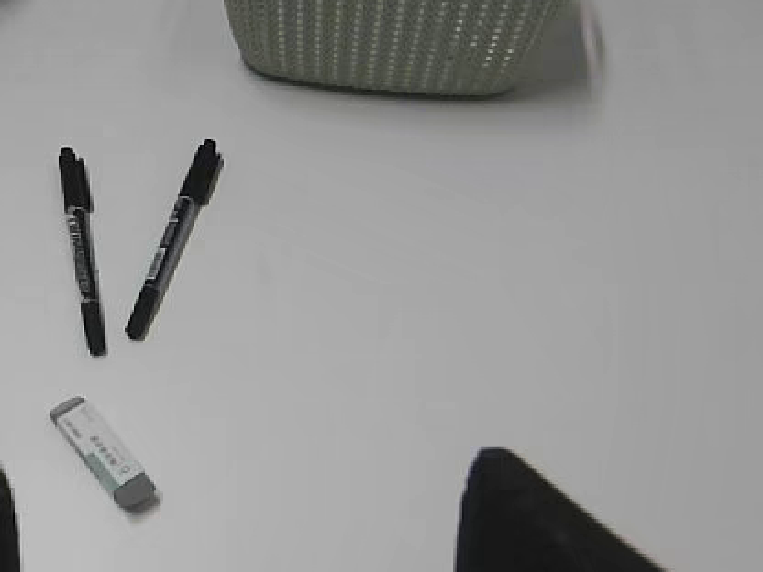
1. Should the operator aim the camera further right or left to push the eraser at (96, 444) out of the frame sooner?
Right
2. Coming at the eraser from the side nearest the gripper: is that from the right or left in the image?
Right
